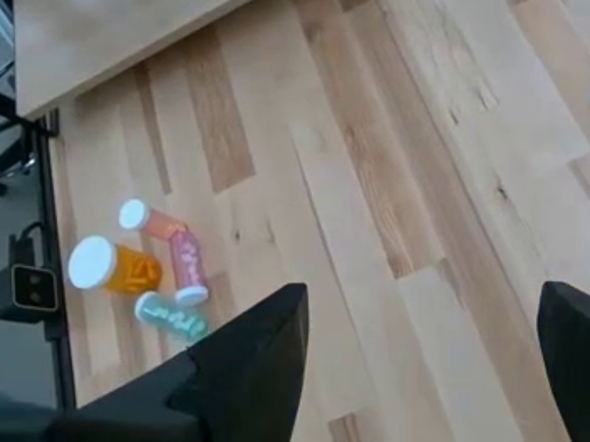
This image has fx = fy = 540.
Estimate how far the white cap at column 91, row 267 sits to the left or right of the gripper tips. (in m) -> 0.243 m to the left
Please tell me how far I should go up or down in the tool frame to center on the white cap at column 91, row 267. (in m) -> 0.140 m down
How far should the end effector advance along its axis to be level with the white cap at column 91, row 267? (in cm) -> Around 30.4 cm
